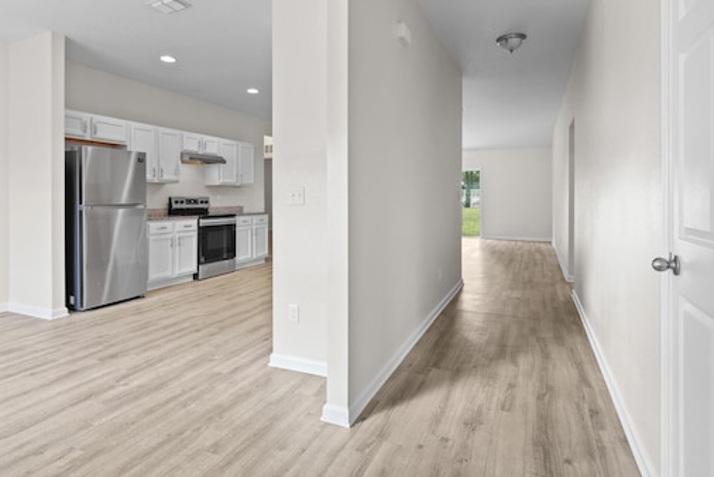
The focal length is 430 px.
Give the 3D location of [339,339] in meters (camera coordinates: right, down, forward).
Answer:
(-0.09, 0.50, 2.19)

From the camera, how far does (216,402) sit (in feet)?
7.86

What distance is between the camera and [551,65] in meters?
4.68

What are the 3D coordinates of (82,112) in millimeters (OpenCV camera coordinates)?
(-3110, -1435, 4778)

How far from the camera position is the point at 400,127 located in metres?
2.89

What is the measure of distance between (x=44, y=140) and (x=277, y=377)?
10.7 ft

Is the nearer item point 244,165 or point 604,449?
point 604,449

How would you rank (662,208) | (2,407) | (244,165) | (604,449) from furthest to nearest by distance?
(244,165) → (2,407) → (604,449) → (662,208)

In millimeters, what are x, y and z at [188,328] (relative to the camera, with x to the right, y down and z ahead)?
(-1460, 767, 3760)

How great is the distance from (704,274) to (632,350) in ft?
3.16

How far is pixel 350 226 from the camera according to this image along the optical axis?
215cm

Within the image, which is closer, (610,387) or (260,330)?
(610,387)

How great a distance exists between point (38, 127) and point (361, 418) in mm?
4026

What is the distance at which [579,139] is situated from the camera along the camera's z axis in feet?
13.2

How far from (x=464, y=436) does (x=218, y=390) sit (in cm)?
140

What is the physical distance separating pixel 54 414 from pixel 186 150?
439cm

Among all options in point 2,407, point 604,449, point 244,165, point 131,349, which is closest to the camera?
point 604,449

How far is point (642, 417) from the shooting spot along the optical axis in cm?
184

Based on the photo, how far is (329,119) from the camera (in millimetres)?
2110

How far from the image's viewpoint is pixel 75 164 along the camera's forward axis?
4.16m

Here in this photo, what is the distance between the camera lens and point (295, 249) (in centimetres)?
284

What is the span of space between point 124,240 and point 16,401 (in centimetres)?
247
